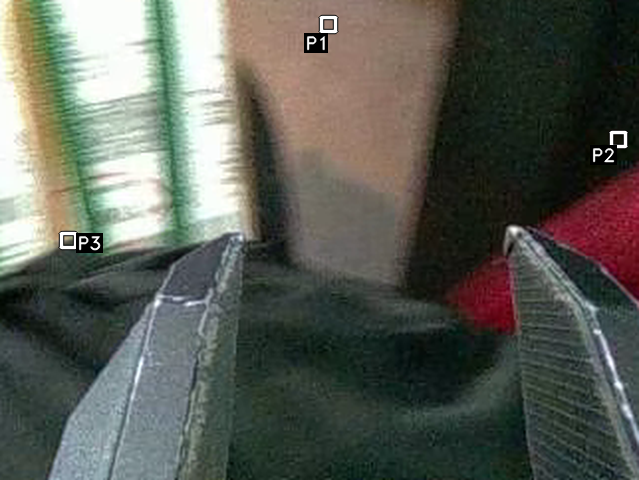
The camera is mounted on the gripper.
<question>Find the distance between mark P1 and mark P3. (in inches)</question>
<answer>~11.8 inches.</answer>
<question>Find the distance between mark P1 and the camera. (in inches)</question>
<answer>~23.9 inches.</answer>
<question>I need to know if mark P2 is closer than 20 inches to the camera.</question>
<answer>Yes.</answer>
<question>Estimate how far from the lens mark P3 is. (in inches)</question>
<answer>~15.4 inches.</answer>
